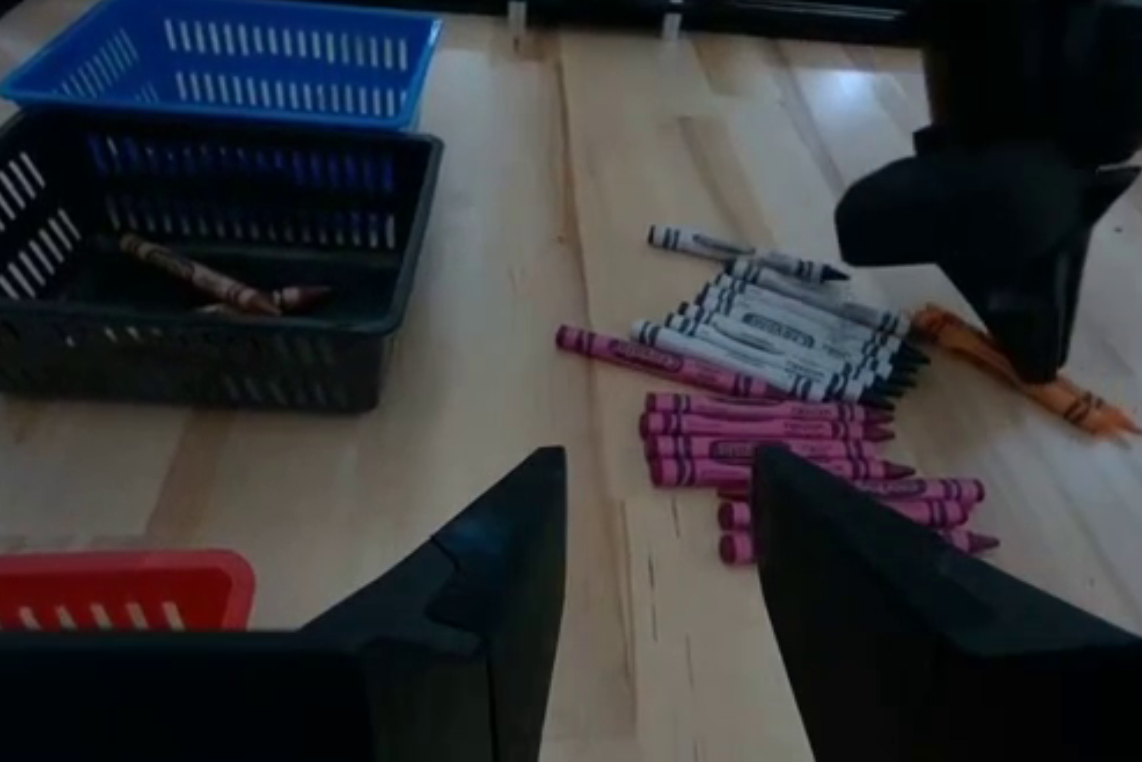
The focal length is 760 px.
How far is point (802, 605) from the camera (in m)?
0.086
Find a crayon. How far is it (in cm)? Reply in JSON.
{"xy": [575, 341], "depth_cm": 28.5}
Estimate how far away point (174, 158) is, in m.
0.284
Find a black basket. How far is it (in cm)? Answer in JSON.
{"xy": [1, 274], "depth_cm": 25.4}
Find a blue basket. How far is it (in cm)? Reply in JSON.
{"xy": [165, 52], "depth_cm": 36.4}
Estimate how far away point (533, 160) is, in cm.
38.6
